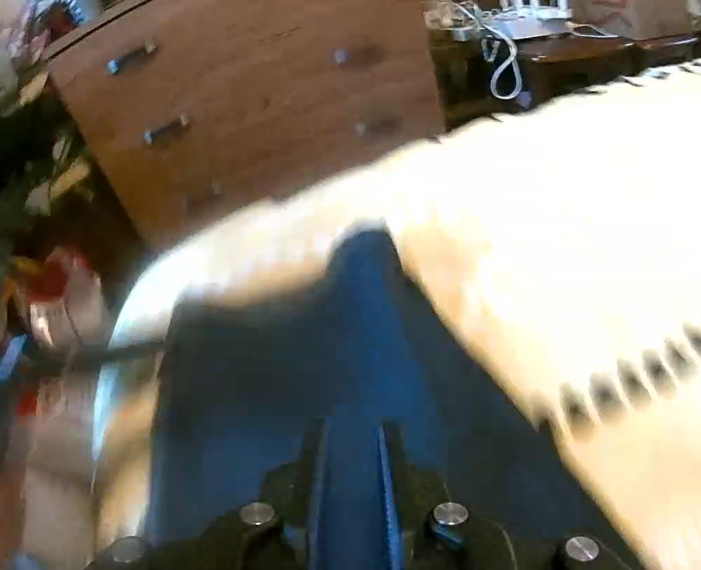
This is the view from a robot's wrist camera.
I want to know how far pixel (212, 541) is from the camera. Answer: 2.7 in
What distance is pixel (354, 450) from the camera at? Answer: 6.1 in
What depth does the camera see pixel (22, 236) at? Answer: 33.3 in
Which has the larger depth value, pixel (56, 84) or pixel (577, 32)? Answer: Pixel (577, 32)
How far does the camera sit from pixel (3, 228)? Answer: 31.8 in
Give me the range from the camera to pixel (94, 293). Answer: 37.2 in
